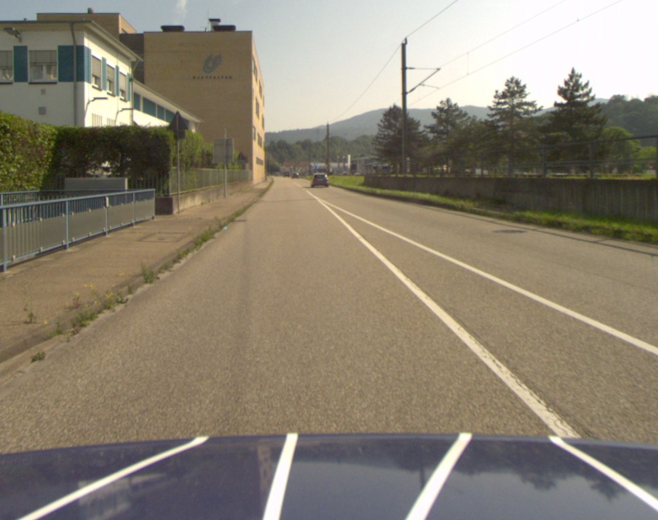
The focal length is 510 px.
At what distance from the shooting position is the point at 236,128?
5874cm

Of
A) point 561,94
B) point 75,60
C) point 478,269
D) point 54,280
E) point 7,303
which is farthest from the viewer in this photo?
point 561,94

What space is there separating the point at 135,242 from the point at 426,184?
19019mm

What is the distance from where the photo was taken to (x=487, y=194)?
20.2 m

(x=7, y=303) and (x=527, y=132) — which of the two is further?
(x=527, y=132)

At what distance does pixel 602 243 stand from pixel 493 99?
5127 cm

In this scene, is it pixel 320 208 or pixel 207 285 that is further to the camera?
pixel 320 208

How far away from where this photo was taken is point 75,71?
21071mm

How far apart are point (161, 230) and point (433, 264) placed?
8213 mm

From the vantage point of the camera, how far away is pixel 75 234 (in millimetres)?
10107

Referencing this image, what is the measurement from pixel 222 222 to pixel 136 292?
9.87 meters

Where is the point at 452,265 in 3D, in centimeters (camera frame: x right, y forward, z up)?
(209, 911, -5)

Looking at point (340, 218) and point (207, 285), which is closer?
point (207, 285)

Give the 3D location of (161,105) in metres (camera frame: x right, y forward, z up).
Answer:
(-13.66, 39.32, 12.41)

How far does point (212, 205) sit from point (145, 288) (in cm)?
1778

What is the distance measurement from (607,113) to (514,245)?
41666 millimetres

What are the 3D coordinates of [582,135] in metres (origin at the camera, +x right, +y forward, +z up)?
(21.22, 43.60, 10.61)

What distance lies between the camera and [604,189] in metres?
13.3

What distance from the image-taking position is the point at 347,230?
14618 millimetres

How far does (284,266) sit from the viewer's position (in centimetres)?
945

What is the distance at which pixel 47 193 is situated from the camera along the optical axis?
1692cm

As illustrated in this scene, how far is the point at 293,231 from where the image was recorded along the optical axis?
14.9 m

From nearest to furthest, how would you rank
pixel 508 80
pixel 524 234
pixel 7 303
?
pixel 7 303
pixel 524 234
pixel 508 80
